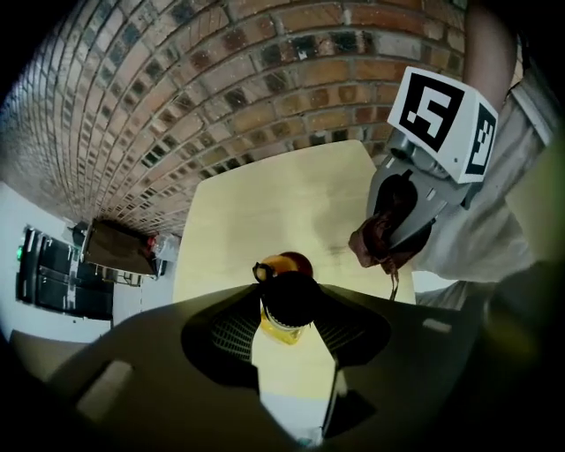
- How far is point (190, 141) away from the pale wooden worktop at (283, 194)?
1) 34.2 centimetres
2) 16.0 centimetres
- 1
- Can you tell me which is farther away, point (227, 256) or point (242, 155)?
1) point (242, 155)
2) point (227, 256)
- 1
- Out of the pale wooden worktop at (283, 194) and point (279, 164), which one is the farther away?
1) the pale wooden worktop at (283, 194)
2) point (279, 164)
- 2
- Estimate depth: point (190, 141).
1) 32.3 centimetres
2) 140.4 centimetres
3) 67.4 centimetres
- 1
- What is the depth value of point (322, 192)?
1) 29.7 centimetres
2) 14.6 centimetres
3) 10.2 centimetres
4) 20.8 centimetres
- 1
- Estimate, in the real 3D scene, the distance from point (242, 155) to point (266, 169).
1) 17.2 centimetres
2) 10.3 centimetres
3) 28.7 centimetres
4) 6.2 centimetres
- 2
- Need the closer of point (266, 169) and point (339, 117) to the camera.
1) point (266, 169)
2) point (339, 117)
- 2
